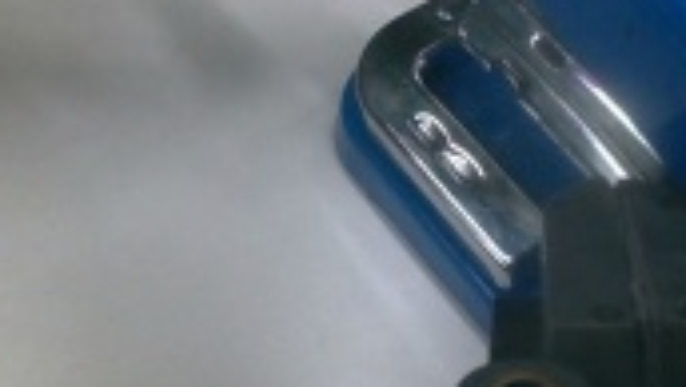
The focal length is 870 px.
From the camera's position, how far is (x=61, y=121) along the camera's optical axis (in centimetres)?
15.2

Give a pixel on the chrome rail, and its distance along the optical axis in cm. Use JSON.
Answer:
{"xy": [480, 149], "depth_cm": 11.6}

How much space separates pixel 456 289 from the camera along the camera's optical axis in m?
0.119

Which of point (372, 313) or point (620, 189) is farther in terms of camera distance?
point (372, 313)

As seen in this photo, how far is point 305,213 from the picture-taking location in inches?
5.30

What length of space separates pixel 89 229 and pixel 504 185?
0.063m

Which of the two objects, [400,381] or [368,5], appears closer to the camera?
[400,381]

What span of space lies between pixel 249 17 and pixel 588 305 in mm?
106

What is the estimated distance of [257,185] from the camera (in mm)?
139

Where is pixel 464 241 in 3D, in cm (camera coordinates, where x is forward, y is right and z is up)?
(11.4, 1.6, -0.6)

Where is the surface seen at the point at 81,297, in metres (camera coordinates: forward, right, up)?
(0.132, -0.035, -0.015)

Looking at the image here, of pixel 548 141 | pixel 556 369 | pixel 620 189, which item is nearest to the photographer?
pixel 556 369

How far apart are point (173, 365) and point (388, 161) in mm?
40

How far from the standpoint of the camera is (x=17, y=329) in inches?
5.14

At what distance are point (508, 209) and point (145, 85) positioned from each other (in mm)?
71

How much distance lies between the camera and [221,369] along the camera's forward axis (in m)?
0.122

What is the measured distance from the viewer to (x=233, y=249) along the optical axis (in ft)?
0.437

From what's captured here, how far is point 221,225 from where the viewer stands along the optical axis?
0.445ft
